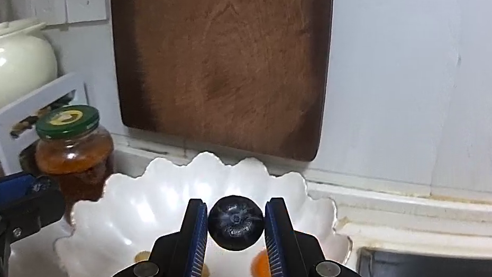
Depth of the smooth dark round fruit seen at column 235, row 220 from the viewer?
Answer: Approximately 12.3 centimeters
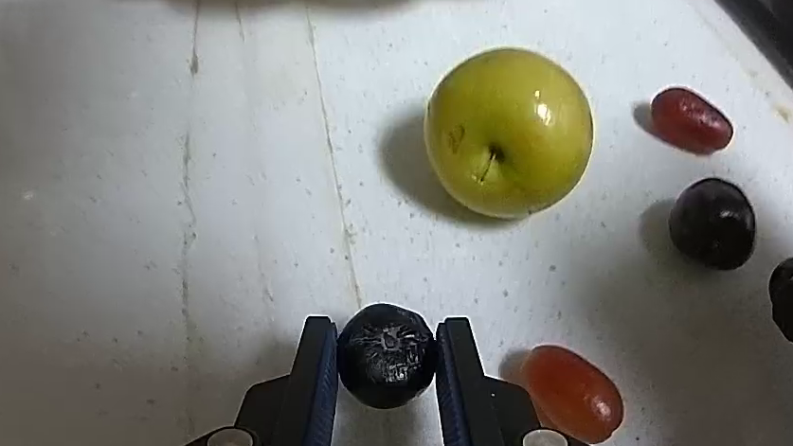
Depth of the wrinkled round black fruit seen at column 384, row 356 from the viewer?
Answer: Approximately 11.2 centimeters
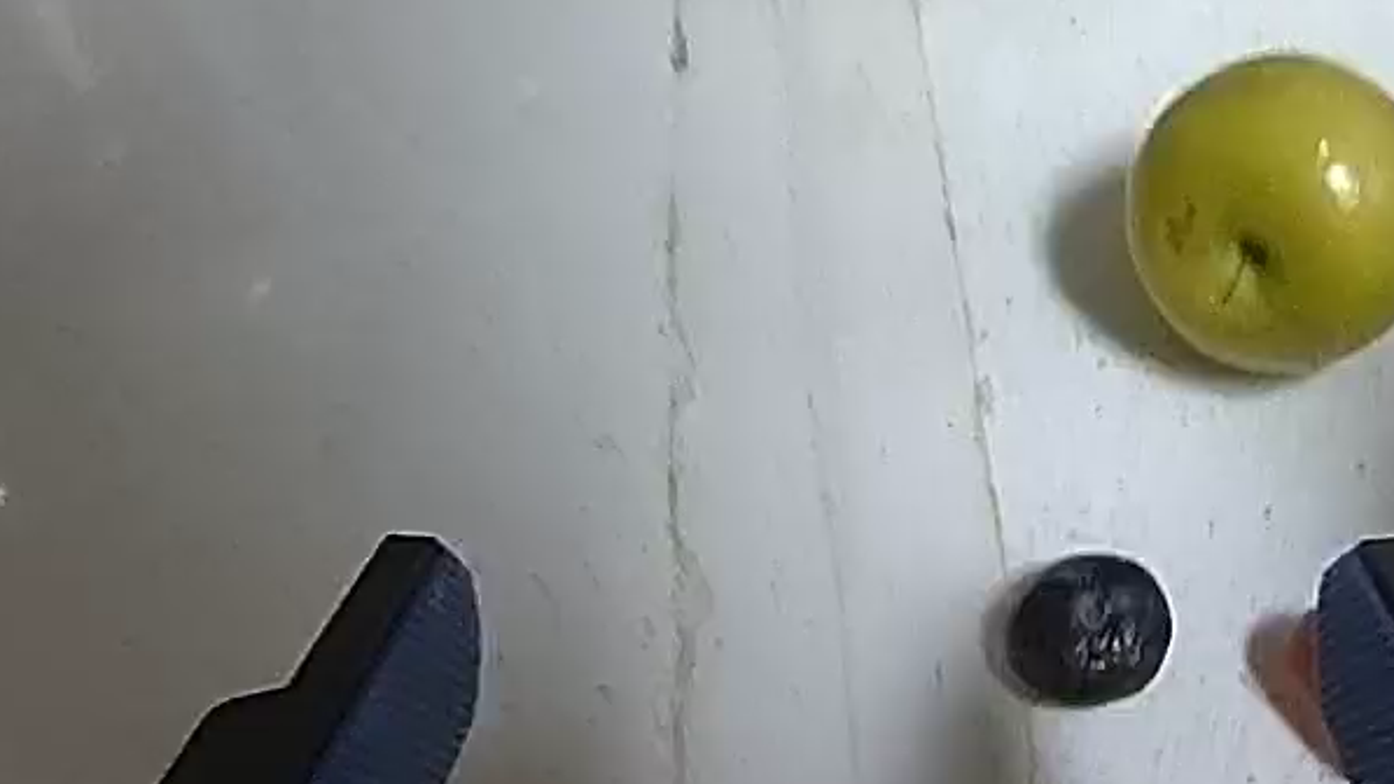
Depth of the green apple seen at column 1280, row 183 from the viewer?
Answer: Approximately 19.8 centimeters
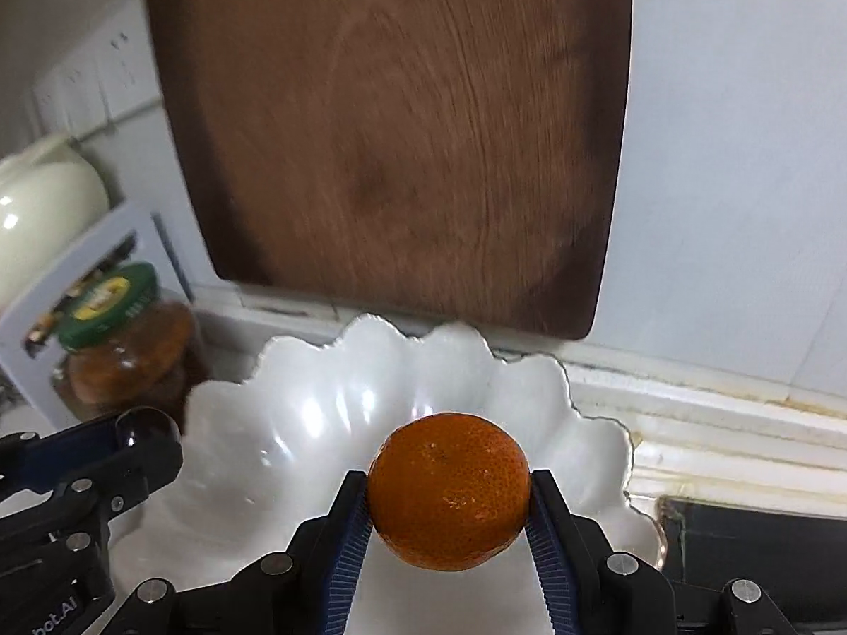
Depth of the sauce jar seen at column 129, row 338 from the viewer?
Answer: Approximately 20.9 centimeters
